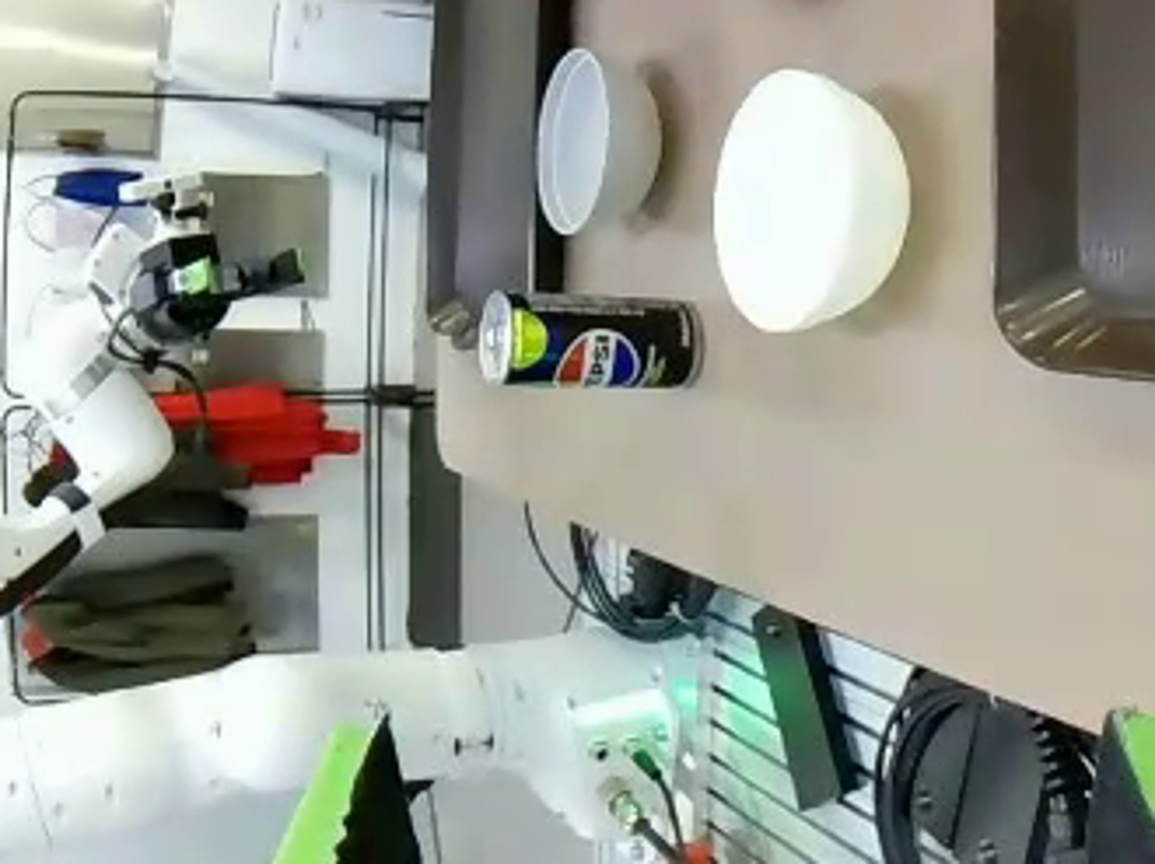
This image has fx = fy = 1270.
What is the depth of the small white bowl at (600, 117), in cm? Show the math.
Real span ≈ 9.7 cm
Edges: (598, 57), (598, 222)
Apparent span = 222 − 57 = 165 px
Depth = focal length × real span ÷ apparent span = 1270 × 9.7 ÷ 165 = 74.7 cm
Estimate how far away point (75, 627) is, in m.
3.85
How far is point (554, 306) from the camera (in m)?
0.67
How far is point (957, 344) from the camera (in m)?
0.51
